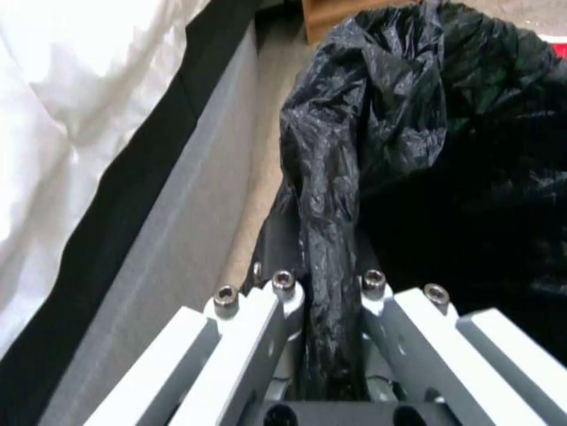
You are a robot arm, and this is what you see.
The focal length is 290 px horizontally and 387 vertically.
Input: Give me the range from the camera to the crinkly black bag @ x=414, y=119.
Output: around 12.7 cm
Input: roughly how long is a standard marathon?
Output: about 42.2 km
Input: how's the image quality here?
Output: a bit soft and grainy
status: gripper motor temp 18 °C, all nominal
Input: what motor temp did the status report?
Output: 18 °C
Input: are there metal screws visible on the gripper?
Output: Yes, there are metal screws on top of the gripper's linkages.
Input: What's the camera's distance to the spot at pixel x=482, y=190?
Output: around 17.3 cm
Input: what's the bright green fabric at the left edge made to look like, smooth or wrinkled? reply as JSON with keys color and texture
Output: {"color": "white, not bright green", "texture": "wrinkled"}
